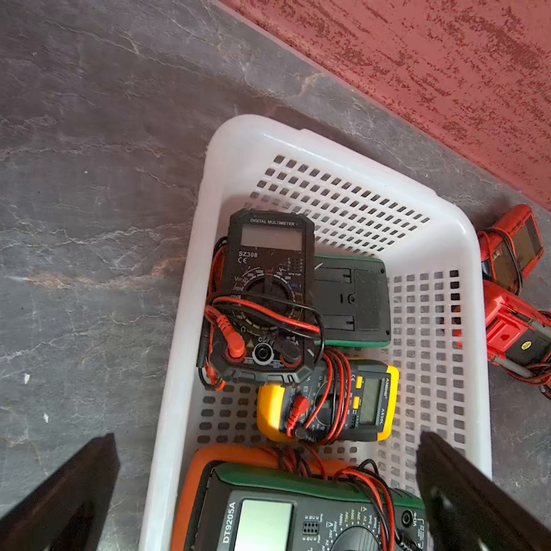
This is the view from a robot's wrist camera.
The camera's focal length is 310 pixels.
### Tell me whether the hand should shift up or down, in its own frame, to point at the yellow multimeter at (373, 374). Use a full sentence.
In the gripper's own frame, pointing straight at the yellow multimeter at (373, 374) requires the gripper to move down.

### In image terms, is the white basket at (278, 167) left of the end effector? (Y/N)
N

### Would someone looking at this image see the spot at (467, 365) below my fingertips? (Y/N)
N.

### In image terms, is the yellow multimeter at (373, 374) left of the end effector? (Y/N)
N

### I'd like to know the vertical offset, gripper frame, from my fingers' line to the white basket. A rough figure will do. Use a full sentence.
In the wrist camera image, the vertical offset of the white basket from the gripper's pointing line is 5 cm up.

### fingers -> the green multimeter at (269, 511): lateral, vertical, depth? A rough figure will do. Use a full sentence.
Getting the fingertips onto the green multimeter at (269, 511) requires moving 0 cm right, 12 cm down and 5 cm forward.

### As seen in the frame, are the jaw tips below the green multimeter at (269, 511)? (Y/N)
N.

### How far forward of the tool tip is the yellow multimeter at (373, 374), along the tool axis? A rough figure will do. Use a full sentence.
For the fingertips to be even with the yellow multimeter at (373, 374), the arm must advance 15 cm.

